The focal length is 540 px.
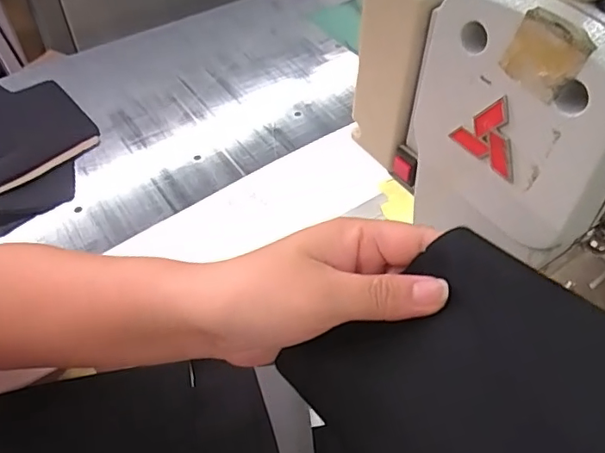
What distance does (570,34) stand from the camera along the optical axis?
196 millimetres

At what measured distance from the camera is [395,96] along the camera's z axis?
0.994ft

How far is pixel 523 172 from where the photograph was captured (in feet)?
0.767

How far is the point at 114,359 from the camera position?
30.1 centimetres

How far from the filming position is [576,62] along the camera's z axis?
0.643ft

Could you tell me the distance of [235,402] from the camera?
37.3cm

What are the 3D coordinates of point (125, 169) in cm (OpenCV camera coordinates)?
(-17.1, -5.6, 51.8)

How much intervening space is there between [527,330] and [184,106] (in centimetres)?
43.5

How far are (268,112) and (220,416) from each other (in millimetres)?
311

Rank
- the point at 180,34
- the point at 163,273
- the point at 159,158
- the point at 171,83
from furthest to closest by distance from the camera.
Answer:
the point at 180,34 > the point at 171,83 > the point at 159,158 > the point at 163,273

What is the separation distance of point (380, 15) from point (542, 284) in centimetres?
15.6

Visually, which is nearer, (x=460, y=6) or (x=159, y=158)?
(x=460, y=6)

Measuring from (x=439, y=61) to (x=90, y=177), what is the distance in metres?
0.371

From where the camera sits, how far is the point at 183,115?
1.841 feet

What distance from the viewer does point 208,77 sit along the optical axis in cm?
61.0

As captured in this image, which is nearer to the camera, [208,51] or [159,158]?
[159,158]

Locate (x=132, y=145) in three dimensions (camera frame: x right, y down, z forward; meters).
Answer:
(-0.170, -0.081, 0.534)

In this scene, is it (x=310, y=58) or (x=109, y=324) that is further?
(x=310, y=58)

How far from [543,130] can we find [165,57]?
52.0 cm

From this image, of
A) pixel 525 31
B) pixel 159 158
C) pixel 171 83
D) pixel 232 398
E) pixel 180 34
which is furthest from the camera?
pixel 180 34

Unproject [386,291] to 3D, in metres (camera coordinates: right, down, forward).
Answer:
(0.035, 0.027, 0.227)

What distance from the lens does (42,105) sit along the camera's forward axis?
0.571m

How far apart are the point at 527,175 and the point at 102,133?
0.431 m
